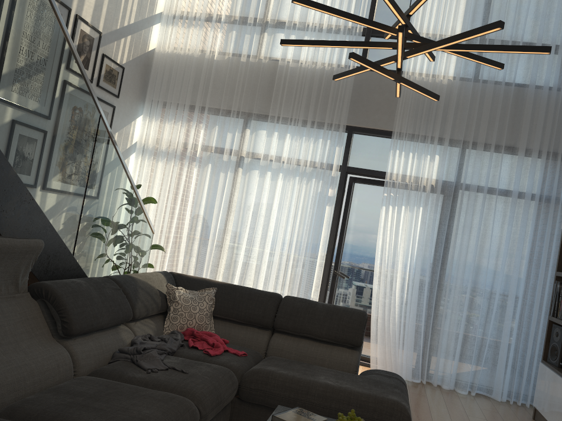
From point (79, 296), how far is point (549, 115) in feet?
14.9

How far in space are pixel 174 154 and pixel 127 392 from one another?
3834mm

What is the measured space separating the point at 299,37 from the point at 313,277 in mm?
2575

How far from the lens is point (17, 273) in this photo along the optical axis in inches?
100

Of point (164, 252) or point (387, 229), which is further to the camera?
point (164, 252)

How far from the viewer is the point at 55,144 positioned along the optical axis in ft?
9.52

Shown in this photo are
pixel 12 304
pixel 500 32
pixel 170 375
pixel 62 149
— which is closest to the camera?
pixel 12 304

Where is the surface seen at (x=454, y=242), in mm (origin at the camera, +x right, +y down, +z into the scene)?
(1700, 313, 5135)

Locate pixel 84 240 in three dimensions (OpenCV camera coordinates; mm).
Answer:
(-1245, 187, 3331)

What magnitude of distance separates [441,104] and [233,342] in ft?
10.4

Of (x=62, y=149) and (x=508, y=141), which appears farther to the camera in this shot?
(x=508, y=141)

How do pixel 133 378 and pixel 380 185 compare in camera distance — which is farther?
pixel 380 185

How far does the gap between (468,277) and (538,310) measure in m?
0.71

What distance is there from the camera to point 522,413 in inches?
186

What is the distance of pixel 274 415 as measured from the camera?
2473 mm

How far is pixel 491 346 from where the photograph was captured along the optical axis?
16.8ft

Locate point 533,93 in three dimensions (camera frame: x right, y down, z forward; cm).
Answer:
(248, -115, 512)

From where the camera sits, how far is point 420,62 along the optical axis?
5.35m

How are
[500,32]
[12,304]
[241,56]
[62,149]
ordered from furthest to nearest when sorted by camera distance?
[241,56], [500,32], [62,149], [12,304]

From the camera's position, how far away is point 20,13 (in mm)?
2502

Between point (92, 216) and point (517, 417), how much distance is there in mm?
3913

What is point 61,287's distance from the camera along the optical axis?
272 centimetres

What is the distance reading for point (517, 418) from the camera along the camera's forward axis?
14.8ft
